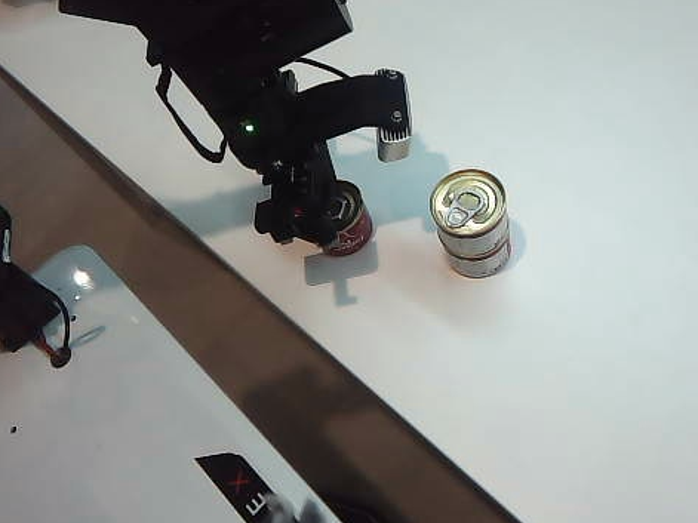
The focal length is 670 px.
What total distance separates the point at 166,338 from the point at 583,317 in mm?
340

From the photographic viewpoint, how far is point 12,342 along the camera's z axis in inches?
23.89

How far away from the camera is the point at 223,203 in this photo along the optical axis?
2.079 feet

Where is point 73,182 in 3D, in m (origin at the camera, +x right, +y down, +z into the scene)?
(-0.725, -0.207, 1.794)

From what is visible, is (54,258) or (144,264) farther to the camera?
(144,264)

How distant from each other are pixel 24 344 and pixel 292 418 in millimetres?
774

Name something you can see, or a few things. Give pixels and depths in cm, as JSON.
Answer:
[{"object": "white platform", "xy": [104, 390], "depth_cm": 57.1}, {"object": "red can", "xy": [347, 217], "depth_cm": 54.0}]

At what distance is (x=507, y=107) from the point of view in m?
0.598

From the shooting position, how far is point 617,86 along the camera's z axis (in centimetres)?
57.8

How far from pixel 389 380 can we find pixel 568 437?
0.433 ft

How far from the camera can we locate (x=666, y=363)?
45.8cm

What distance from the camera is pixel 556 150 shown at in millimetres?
563

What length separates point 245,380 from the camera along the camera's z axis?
1.394 metres

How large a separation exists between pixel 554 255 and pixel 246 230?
0.270m

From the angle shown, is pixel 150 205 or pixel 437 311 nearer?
pixel 437 311

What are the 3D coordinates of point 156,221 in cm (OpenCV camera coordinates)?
(-47.1, -9.8, 166.0)

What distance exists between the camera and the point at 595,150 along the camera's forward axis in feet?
1.814

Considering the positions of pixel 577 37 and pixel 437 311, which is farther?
pixel 577 37
